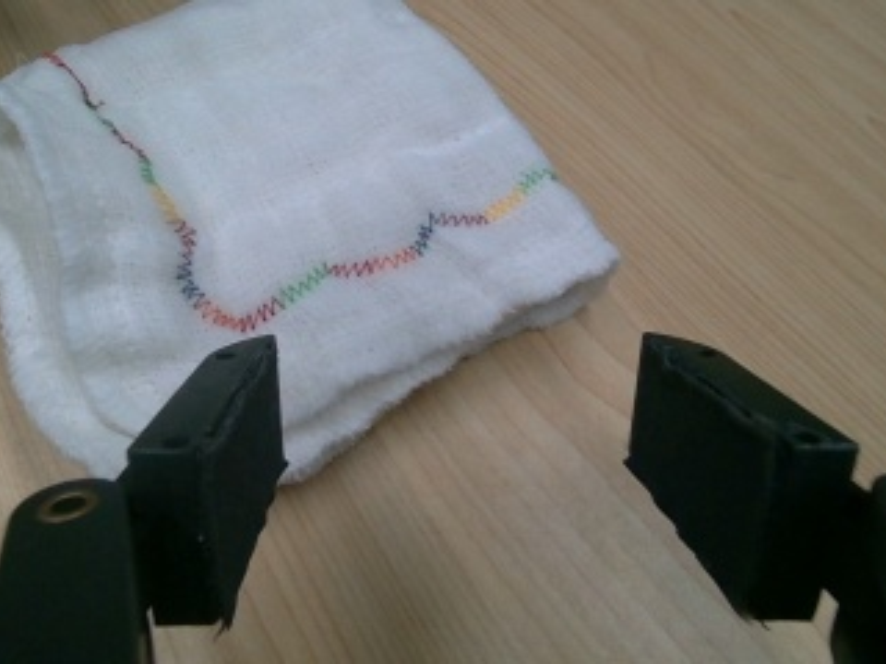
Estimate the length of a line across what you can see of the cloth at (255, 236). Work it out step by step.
Real size: about 14.0 cm
Endpoints: (3, 325), (531, 141)
Size in pixels = sqrt((531 - 3)^2 + (325 - 141)^2) = 559 px
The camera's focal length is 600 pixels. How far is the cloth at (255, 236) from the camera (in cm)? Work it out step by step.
Depth = focal length * real size / size in pixels = 600 * 14.0 / 559 = 15.0 cm
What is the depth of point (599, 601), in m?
0.139
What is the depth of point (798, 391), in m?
0.174
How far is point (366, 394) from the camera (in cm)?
14.3
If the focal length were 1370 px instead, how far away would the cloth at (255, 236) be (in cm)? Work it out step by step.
Depth = focal length * real size / size in pixels = 1370 * 14.0 / 559 = 34.3 cm
